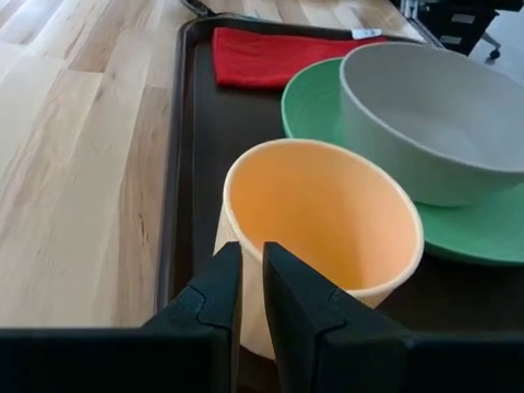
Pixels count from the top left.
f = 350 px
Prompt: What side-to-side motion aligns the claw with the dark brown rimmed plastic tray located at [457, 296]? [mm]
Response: 148 right

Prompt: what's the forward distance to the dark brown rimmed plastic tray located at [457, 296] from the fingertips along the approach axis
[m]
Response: 0.104

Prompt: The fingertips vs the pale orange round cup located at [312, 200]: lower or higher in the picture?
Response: Lower.

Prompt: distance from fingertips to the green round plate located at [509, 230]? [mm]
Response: 254

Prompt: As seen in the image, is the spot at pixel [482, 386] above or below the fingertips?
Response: Below.

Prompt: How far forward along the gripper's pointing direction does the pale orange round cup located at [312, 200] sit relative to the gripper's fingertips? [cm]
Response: 8.5

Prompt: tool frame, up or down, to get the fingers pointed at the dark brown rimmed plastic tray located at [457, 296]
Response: down

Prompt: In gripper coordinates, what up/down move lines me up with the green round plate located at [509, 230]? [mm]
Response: 56 down

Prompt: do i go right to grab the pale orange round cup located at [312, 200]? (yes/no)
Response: Yes.

